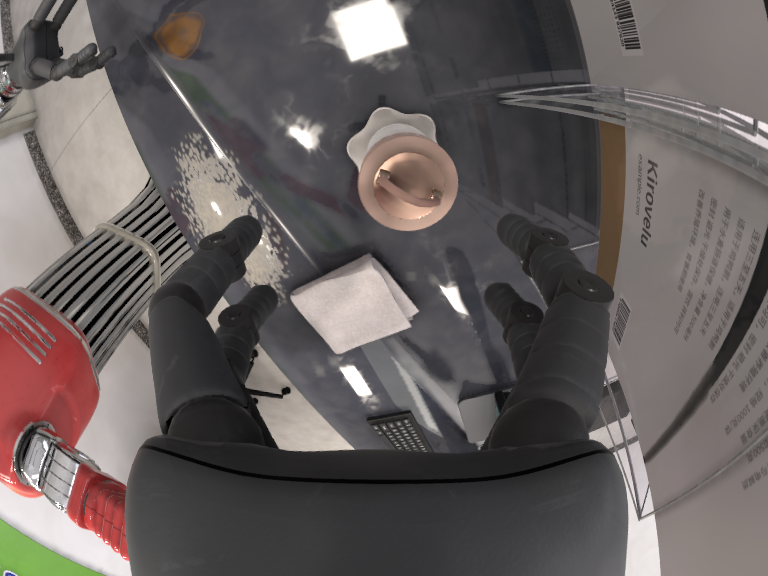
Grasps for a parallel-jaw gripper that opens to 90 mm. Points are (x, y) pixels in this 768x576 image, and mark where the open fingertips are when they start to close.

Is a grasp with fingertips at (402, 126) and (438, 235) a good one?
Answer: Yes

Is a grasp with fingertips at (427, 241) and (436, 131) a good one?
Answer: Yes

